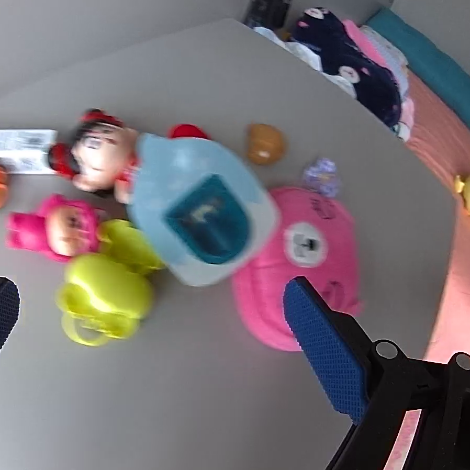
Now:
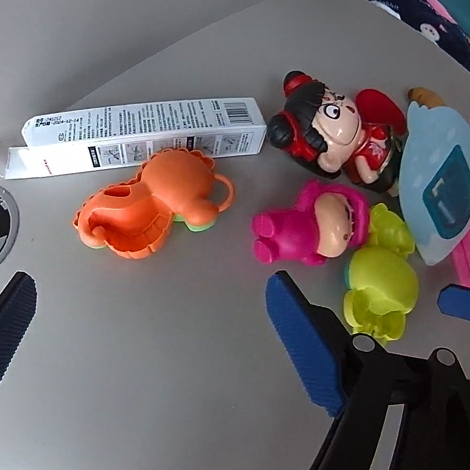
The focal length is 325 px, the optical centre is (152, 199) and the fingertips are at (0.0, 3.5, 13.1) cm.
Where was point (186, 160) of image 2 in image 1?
out of view
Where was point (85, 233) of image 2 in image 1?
out of view
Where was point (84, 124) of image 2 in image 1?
out of view
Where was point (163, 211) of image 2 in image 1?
out of view
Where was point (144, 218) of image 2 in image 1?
out of view
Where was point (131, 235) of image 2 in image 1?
out of view
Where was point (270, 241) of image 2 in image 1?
[15, 234]
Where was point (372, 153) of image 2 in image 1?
[131, 178]
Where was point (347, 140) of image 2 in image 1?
[103, 166]
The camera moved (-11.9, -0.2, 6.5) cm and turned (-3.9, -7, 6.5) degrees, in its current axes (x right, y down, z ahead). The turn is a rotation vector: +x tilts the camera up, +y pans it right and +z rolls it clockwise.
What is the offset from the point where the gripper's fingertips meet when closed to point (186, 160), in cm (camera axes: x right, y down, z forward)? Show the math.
In image 1: out of view, so can't triangulate
Estimated depth ≈ 16.8 cm
Right of the camera = (x − centre x) × depth ÷ focal length = (186 − 152) × 16.8 ÷ 325 = 1.8 cm
Down from the camera = (y − centre y) × depth ÷ focal length = (160 − 199) × 16.8 ÷ 325 = -2.0 cm
Offset = (right, down, depth) − fingertips = (1.8, -2.0, 16.8) − (0.0, 3.5, 13.1) = (1.8, -5.5, 3.7) cm
Would the fingertips close on that exact spot? no
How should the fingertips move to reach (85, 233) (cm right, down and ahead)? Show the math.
In image 1: out of view, so can't triangulate
Estimated depth ≈ 16.1 cm
Right of the camera = (x − centre x) × depth ÷ focal length = (85 − 152) × 16.1 ÷ 325 = -3.3 cm
Down from the camera = (y − centre y) × depth ÷ focal length = (233 − 199) × 16.1 ÷ 325 = 1.7 cm
Offset = (right, down, depth) − fingertips = (-3.3, 1.7, 16.1) − (0.0, 3.5, 13.1) = (-3.3, -1.8, 3.0) cm
Would the fingertips close on that exact spot? no
